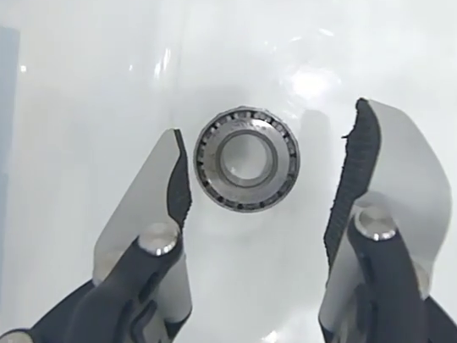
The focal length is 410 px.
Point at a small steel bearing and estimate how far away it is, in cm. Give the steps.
Location: (248, 161)
Edges: (204, 130), (289, 190)
Size in the image = √((289 − 204)² + (190 − 130)²) = 104 px
Physical size ≈ 3.7 cm
Depth = focal length × physical size / size in the image = 410 × 3.7 / 104 = 14.6 cm
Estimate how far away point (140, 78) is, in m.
0.159
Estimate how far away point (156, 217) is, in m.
0.095
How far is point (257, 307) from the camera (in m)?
0.165
